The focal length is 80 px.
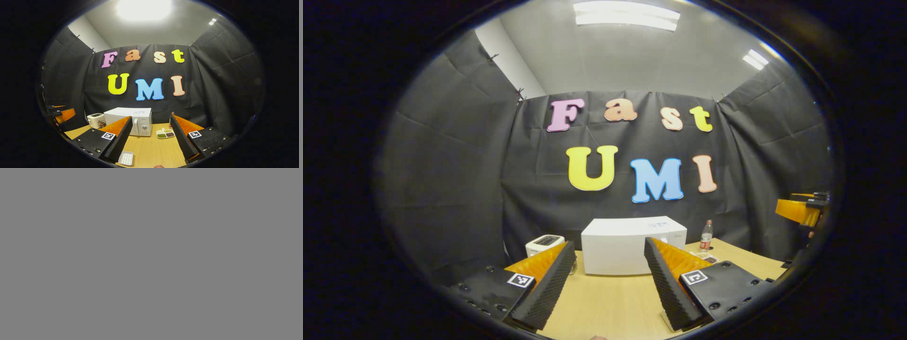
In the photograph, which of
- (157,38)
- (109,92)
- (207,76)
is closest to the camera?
(207,76)

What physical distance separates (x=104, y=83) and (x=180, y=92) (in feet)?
3.476

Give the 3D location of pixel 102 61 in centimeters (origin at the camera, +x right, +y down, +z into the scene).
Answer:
(-80.1, -45.2, 102.0)

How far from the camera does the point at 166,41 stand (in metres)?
2.217

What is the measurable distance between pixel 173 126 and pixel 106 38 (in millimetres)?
3003

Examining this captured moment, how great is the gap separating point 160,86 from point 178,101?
0.316 metres

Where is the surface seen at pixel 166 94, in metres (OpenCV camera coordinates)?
(0.203, 0.124, 0.909)

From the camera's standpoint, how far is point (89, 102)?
32.99 inches

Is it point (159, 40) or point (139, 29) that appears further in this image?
point (159, 40)

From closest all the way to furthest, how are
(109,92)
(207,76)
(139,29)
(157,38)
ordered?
(207,76)
(109,92)
(139,29)
(157,38)

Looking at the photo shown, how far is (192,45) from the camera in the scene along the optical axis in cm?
92.8

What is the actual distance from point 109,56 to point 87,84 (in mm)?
631

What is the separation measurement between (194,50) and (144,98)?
1098 millimetres

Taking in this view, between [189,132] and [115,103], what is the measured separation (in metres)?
0.982

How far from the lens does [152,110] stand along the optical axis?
86.9 cm

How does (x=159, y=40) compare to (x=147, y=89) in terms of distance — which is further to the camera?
(x=159, y=40)

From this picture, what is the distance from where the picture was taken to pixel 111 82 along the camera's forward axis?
3.104 ft

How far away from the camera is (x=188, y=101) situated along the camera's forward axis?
33.69 inches

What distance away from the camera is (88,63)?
0.966m

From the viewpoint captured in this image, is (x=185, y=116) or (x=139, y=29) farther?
(x=139, y=29)

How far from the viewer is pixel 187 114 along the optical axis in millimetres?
811

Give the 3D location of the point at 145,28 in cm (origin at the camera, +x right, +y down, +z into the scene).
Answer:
(-13.5, -195.9, 165.2)

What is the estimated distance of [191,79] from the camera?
910 millimetres
